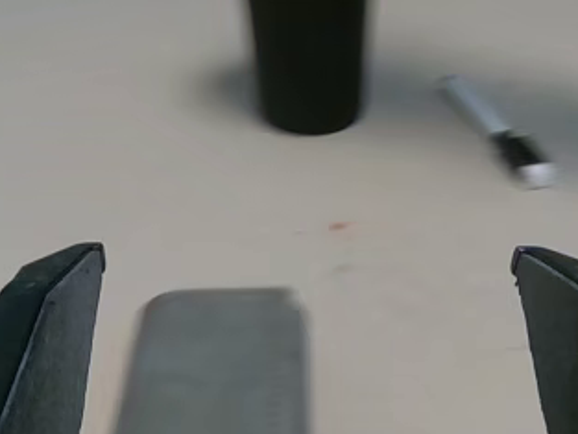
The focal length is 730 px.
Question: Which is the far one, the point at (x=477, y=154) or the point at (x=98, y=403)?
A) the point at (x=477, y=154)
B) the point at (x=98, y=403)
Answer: A) the point at (x=477, y=154)

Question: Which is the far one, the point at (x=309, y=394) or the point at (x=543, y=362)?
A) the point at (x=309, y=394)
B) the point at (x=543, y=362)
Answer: A) the point at (x=309, y=394)

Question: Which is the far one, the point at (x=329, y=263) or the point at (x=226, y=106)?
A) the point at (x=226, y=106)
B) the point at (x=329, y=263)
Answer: A) the point at (x=226, y=106)

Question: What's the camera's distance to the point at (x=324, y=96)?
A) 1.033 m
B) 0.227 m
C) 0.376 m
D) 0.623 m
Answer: C) 0.376 m

